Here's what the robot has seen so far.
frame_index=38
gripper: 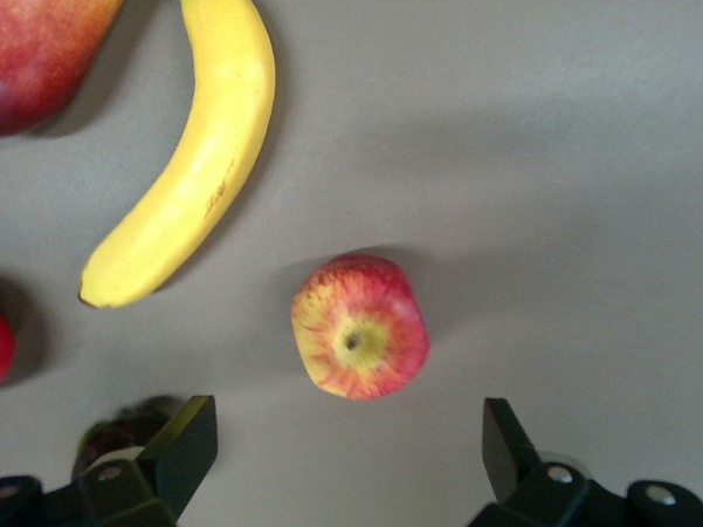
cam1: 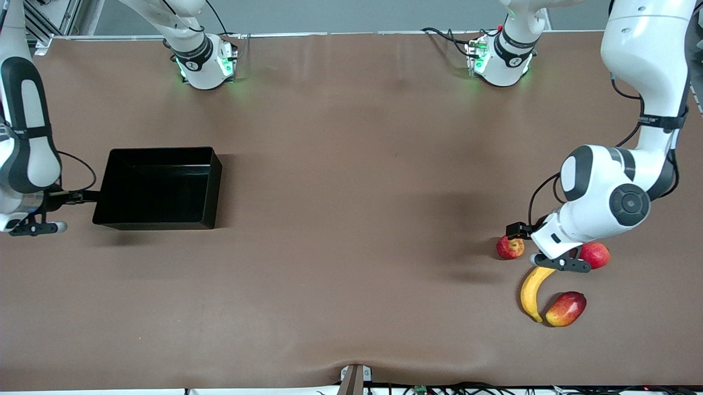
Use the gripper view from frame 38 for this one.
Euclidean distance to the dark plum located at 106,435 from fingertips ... 165 mm
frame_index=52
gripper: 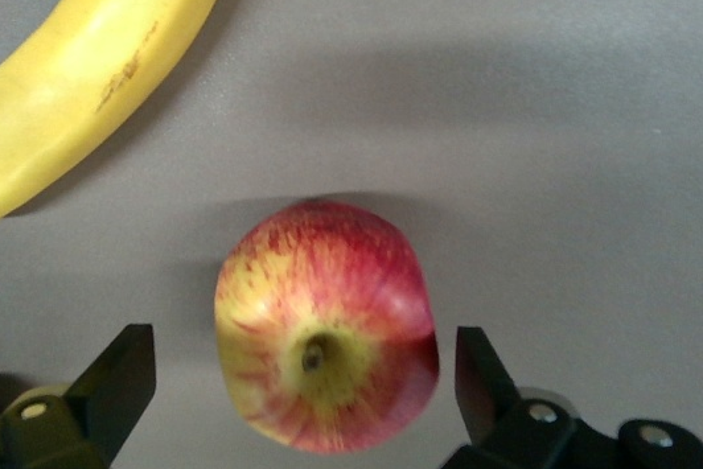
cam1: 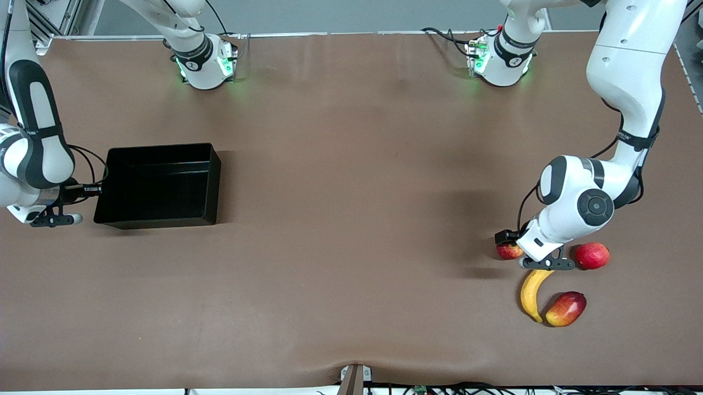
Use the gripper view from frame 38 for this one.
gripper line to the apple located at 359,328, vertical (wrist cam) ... Up: 21 mm
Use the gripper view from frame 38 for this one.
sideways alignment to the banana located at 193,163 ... Left: 79 mm
